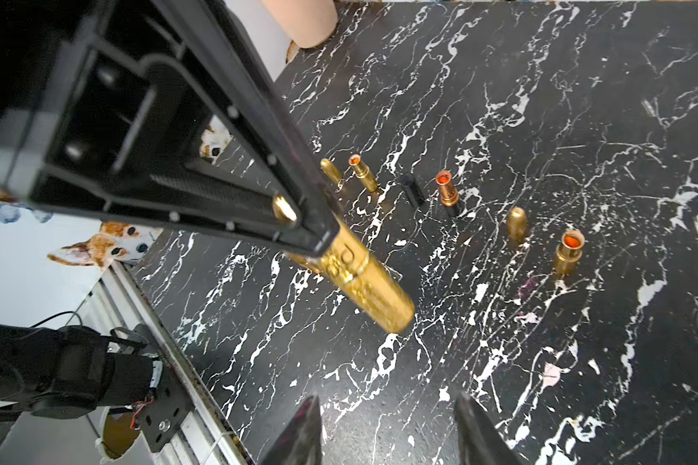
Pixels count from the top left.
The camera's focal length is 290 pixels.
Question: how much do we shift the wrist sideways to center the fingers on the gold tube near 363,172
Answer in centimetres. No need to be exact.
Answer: 4 cm left.

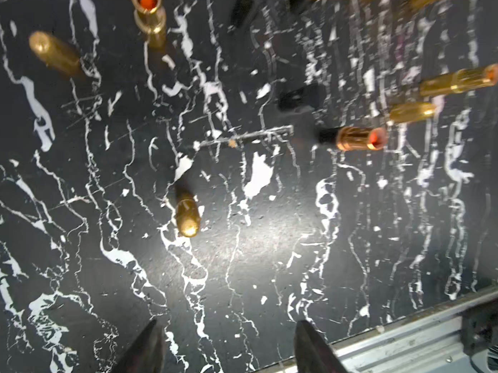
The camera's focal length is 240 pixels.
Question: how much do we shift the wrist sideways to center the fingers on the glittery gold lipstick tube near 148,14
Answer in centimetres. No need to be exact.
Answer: 5 cm left.

